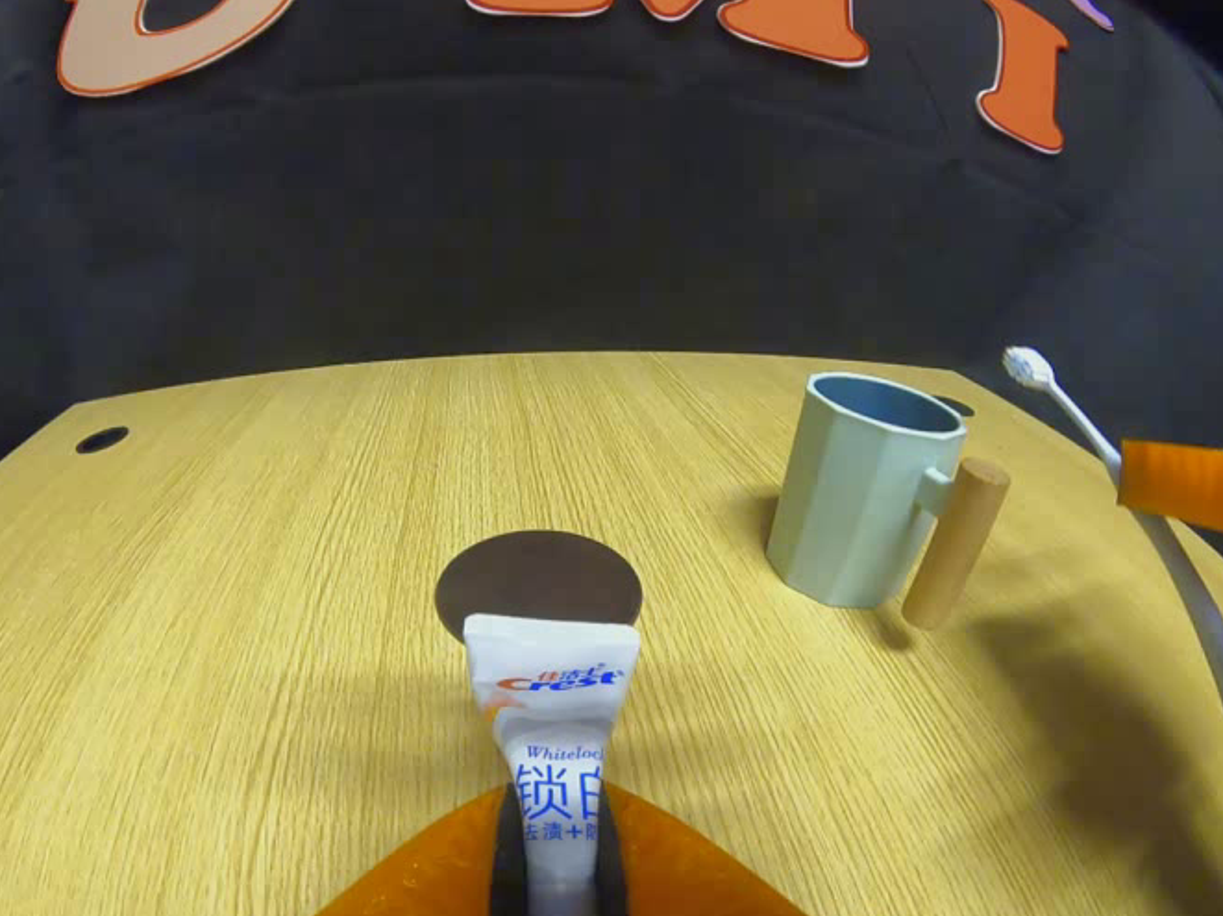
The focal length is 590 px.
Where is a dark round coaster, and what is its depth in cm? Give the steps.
Location: (539, 572)
Edges: (436, 588), (635, 571)
Size in pixels = √((635 − 436)² + (588 − 571)²) = 200 px
Actual size ≈ 9.3 cm
Distance from the camera = focal length × actual size ÷ size in pixels = 590 × 9.3 ÷ 200 = 27.4 cm
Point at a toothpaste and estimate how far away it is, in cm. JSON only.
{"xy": [546, 665], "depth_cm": 15.4}
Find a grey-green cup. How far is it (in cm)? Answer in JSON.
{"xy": [876, 452], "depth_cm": 20.0}
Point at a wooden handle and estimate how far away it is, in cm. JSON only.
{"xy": [983, 480], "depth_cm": 16.4}
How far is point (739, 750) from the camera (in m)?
0.19
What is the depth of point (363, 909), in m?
0.08
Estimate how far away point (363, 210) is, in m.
0.42
